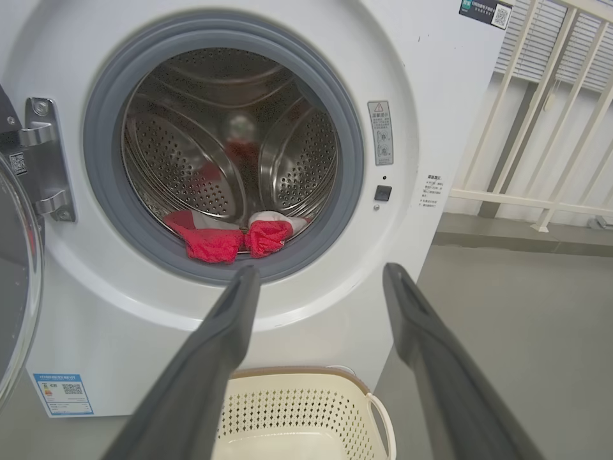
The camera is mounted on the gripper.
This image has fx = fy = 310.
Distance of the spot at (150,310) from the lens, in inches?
18.6 in
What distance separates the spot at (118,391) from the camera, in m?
0.520 m
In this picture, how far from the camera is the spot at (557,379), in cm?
79.8 cm
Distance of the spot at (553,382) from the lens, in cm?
78.7 cm
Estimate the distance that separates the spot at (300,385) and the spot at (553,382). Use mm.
743 mm
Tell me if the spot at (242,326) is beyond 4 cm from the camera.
yes
